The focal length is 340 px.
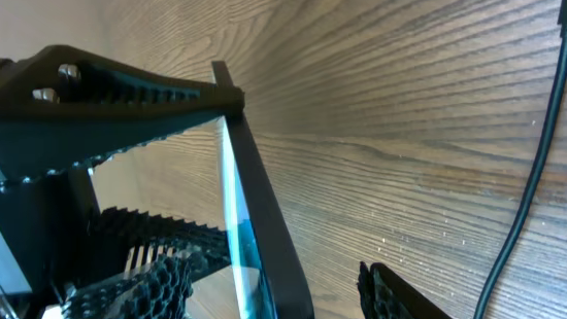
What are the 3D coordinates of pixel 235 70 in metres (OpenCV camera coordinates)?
(-0.055, -0.102, 0.382)

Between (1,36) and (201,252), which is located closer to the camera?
(201,252)

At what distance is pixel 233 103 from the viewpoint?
0.398 ft

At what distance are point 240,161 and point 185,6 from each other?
0.414 m

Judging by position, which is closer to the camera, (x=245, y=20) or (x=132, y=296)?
(x=132, y=296)

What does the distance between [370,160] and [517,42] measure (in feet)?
0.403

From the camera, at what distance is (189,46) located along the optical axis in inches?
17.97

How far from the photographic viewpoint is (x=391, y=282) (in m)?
0.080

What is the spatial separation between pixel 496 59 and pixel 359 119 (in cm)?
10.2

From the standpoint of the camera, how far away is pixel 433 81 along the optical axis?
0.213 metres

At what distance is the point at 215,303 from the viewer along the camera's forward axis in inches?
23.89

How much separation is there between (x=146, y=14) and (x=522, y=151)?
22.18 inches

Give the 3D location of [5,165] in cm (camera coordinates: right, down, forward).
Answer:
(-7.7, 0.2, 9.1)

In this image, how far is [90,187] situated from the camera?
168 millimetres

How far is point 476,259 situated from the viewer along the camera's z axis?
0.219 meters

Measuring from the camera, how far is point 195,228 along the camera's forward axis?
177 millimetres

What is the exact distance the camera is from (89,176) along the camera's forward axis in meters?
0.168

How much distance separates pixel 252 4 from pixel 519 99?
25.3cm

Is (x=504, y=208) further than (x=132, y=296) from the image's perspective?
Yes

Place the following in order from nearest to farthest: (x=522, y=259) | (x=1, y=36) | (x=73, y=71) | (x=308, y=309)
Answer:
1. (x=308, y=309)
2. (x=73, y=71)
3. (x=522, y=259)
4. (x=1, y=36)

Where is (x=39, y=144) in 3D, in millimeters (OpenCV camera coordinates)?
(-68, -4, 92)

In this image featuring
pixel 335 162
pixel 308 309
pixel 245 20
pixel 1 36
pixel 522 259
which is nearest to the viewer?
pixel 308 309

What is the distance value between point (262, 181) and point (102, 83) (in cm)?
8.0
